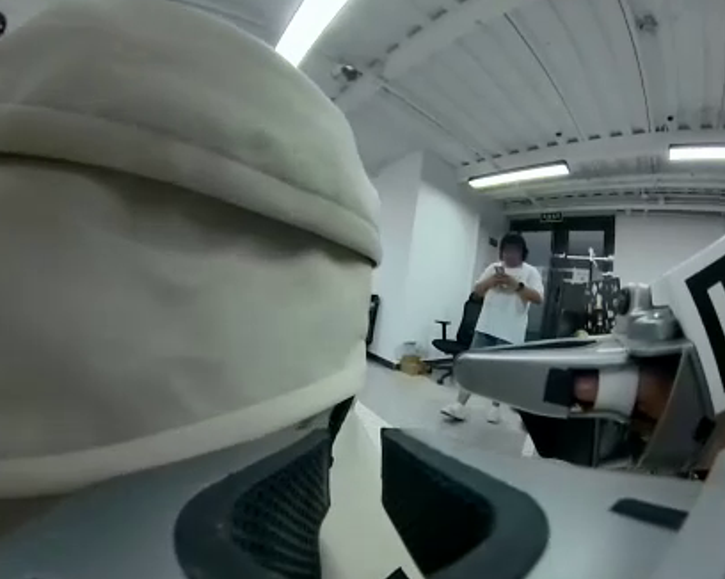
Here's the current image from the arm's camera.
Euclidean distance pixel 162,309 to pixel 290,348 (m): 0.068
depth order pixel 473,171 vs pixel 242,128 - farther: pixel 473,171
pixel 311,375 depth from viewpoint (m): 0.148
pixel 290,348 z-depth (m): 0.141
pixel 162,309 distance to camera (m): 0.096
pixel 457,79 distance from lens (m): 1.958
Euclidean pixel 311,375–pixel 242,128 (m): 0.138
